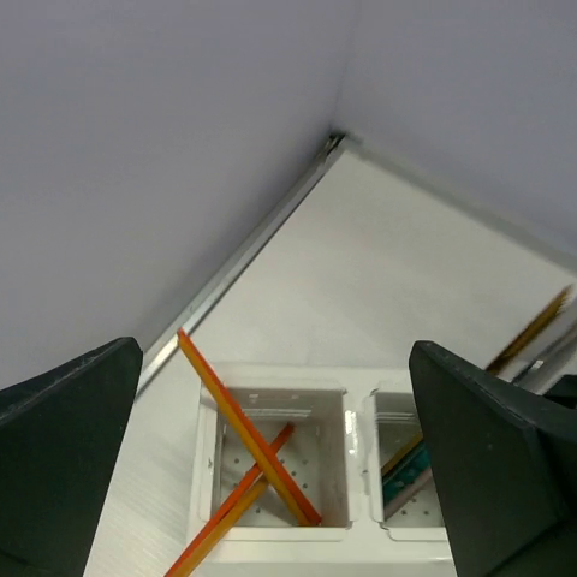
**Gripper needs to go left or right to reach the orange stick located at column 244, row 487?**
left

